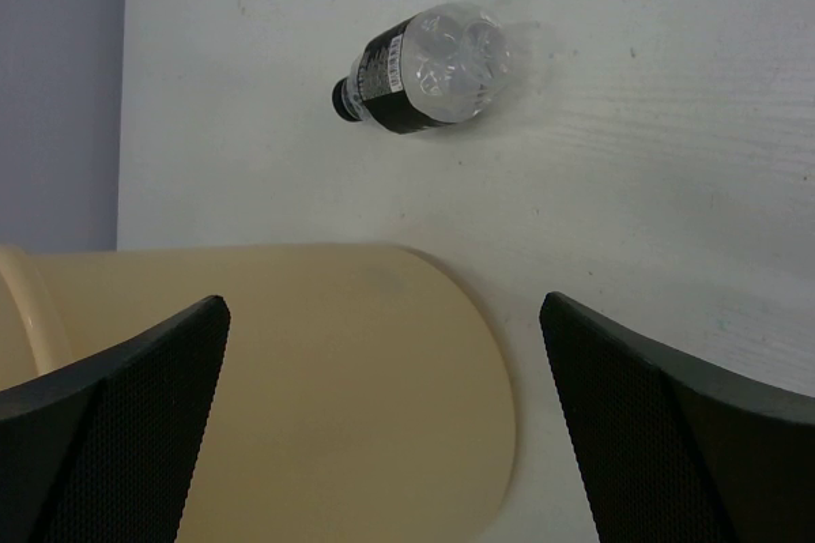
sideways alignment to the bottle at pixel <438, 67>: Right 2.5 centimeters.
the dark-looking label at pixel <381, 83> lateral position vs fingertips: Left 0.4 centimeters.
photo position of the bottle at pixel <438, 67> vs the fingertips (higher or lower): Higher.
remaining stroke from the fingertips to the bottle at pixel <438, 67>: 15.1 centimeters.
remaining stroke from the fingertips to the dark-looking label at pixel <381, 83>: 16.8 centimeters.
